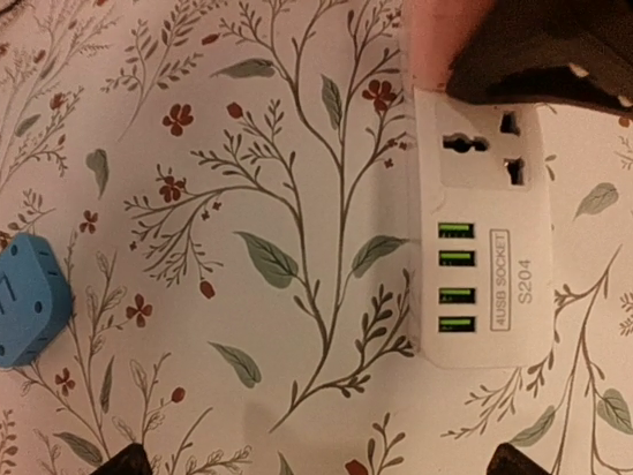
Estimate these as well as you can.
<question>Please indicate whether the adapter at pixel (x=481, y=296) is to the right or left of the gripper jaws in the image.
a) left b) right</question>
<answer>b)</answer>
<question>Which sideways direction should the gripper take to line up with the blue plug?
a) left b) right</question>
<answer>a)</answer>
<question>Would moving the gripper ahead by 30 mm carry its fingertips past the adapter?
a) Yes b) No</question>
<answer>b)</answer>
